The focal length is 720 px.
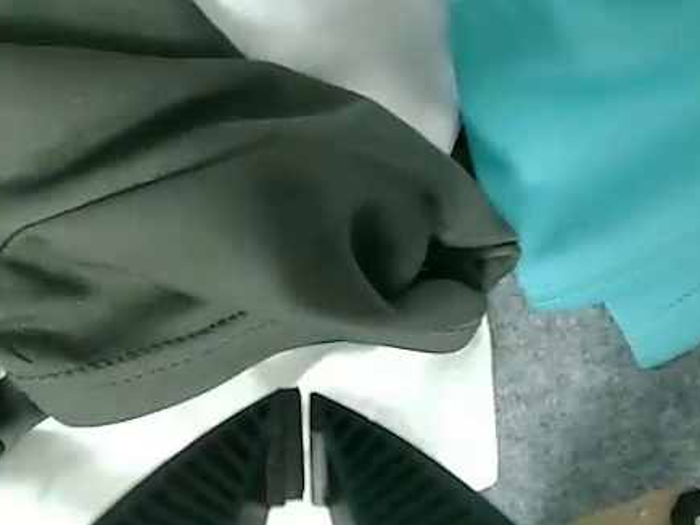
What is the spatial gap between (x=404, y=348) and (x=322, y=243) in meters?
0.061

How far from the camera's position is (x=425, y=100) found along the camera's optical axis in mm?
183

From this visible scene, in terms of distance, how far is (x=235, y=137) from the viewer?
0.141 meters

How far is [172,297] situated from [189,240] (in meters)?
0.029

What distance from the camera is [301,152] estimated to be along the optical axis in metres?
0.137

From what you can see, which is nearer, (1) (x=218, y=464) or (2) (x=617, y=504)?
(1) (x=218, y=464)

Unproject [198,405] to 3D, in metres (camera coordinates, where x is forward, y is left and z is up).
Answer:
(0.181, 0.038, -0.036)

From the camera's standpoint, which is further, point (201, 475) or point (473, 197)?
point (473, 197)

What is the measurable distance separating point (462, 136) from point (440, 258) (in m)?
0.043

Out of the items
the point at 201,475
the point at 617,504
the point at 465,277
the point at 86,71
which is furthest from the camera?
the point at 617,504

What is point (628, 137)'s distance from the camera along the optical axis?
0.176m

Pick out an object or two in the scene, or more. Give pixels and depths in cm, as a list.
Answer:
- teal shirt (638, 89): 17.2 cm
- white shirt (396, 413): 19.7 cm
- crumpled olive shirt (121, 187): 14.4 cm

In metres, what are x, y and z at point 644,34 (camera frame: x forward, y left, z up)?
(0.168, -0.067, 0.052)

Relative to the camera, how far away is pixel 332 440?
11.8cm

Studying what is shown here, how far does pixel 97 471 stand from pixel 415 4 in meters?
0.135

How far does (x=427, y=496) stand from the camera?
0.100 m

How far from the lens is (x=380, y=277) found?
0.139 metres

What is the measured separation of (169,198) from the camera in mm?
143
